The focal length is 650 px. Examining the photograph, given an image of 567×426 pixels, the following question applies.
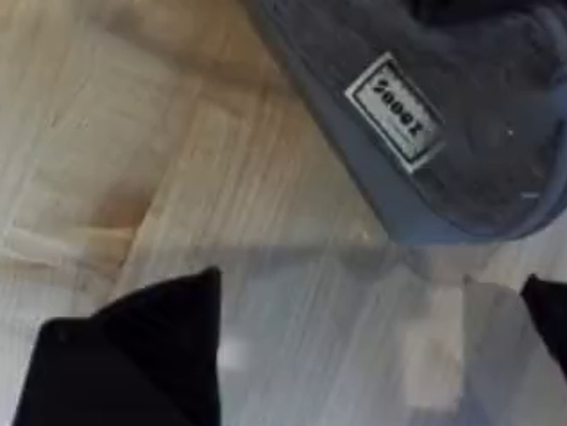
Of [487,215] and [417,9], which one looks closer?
[417,9]

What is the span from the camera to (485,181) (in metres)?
0.219

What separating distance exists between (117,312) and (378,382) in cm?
12.2

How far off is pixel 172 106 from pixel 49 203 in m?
0.062

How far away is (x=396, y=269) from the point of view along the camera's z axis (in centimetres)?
26.0

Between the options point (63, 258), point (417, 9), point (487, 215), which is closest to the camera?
point (417, 9)

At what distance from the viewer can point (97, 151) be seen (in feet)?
0.837

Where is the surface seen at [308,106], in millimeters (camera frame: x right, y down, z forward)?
(9, -41, 259)

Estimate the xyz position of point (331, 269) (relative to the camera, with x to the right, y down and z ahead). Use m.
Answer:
(0.019, 0.022, 0.257)

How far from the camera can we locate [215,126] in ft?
0.860

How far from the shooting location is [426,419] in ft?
0.825

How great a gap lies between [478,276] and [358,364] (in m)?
0.059

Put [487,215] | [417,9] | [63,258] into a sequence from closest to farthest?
[417,9]
[487,215]
[63,258]

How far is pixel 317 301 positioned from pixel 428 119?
0.265 feet

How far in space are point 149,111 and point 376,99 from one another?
92 millimetres

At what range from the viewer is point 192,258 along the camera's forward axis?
0.251m

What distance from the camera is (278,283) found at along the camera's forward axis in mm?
254

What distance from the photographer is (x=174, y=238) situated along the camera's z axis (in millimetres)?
252

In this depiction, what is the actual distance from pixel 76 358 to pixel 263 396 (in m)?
0.110

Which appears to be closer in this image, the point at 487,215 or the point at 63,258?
the point at 487,215

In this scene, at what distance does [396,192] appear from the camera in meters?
0.243

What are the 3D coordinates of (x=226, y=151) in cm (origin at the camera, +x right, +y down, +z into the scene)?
(-2.3, -2.4, 26.1)
